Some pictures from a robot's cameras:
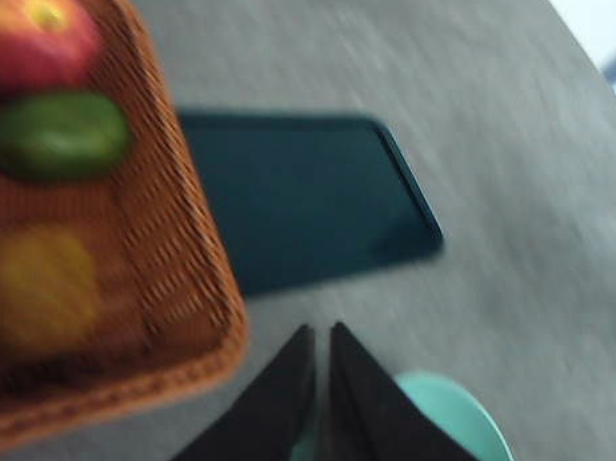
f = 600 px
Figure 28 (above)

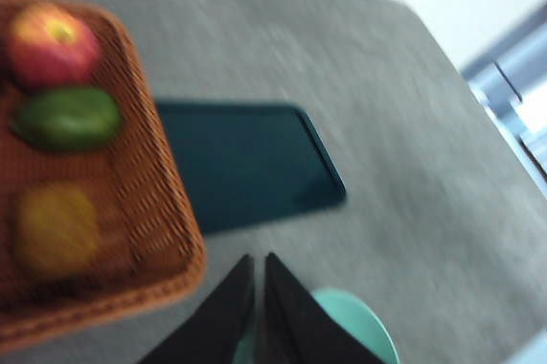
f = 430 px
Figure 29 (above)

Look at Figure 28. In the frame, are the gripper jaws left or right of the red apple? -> Right.
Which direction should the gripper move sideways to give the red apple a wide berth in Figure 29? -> Right.
